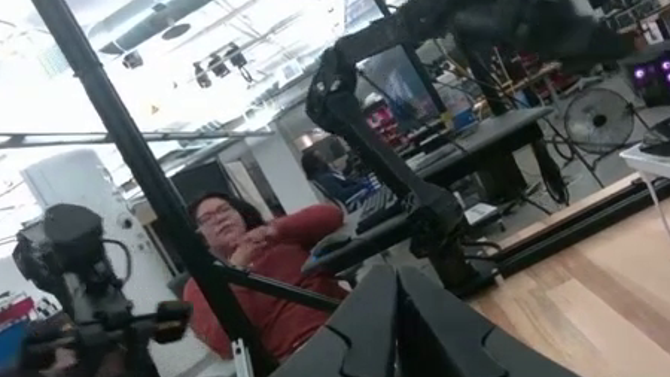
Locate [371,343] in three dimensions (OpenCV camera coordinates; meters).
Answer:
(0.005, 0.022, 0.069)

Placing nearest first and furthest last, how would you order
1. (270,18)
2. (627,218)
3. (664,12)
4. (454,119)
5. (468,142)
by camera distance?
(627,218) < (468,142) < (454,119) < (664,12) < (270,18)

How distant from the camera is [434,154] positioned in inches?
53.37

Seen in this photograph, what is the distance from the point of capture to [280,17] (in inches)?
181.70

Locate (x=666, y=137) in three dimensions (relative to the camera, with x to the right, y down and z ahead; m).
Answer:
(0.274, -0.042, 0.395)

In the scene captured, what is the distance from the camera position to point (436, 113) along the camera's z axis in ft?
4.567

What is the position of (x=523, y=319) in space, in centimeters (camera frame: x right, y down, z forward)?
(22.8, 15.8, 57.8)

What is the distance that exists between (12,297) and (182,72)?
7.476 ft

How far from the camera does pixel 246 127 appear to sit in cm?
471.8

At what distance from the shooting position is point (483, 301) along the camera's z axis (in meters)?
0.677

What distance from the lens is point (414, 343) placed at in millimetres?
87

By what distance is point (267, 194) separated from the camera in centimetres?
470.4

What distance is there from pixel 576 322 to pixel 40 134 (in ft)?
13.313

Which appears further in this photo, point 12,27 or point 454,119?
point 12,27

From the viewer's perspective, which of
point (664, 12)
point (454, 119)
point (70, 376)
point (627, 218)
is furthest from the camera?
point (664, 12)

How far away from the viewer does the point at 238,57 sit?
15.152 ft

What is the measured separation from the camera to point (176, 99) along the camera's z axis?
4554 mm

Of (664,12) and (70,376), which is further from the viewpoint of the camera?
(664,12)

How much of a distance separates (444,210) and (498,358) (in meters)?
0.704

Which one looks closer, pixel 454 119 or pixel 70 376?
pixel 70 376

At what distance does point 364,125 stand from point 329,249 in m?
0.582

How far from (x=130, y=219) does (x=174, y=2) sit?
169.8cm

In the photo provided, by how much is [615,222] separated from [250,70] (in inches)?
169.39
